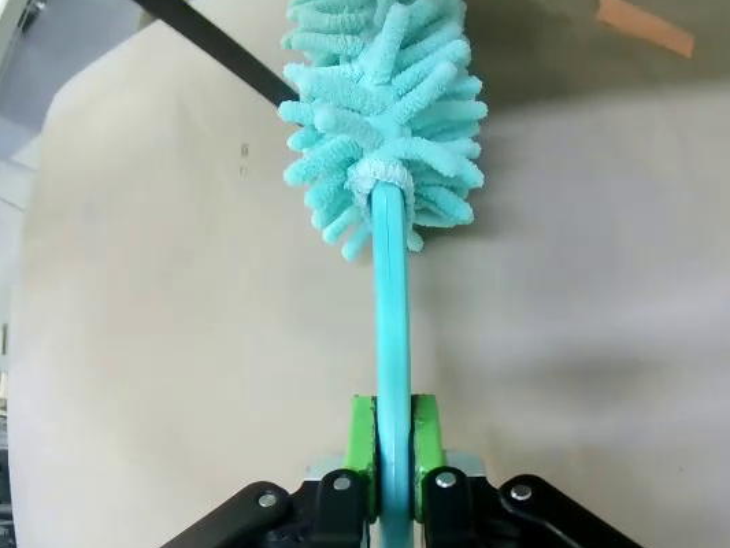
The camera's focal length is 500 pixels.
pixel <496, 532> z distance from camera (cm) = 9.3
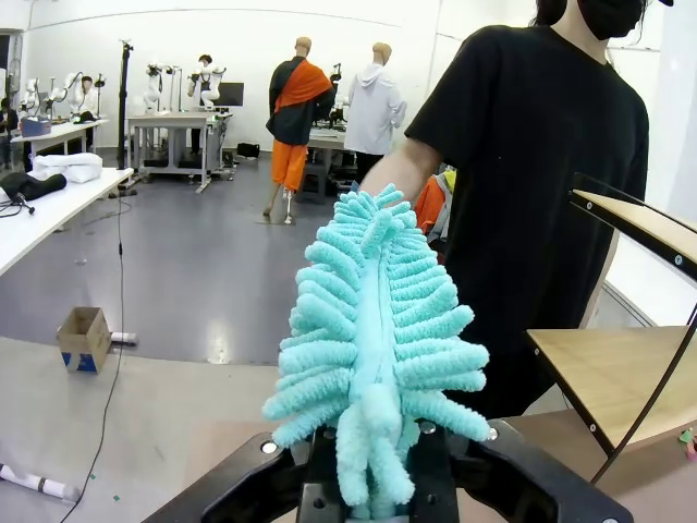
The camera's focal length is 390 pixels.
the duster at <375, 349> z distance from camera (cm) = 10.5
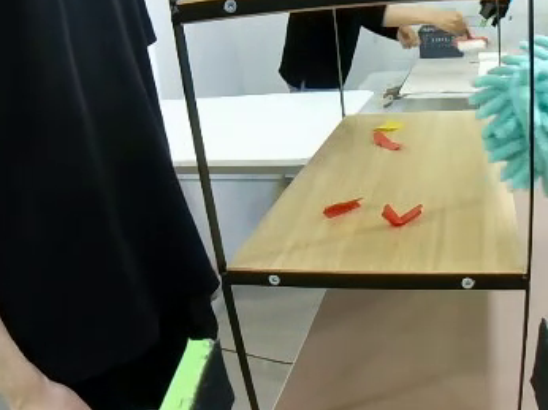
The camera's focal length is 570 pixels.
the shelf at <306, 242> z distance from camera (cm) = 40.8
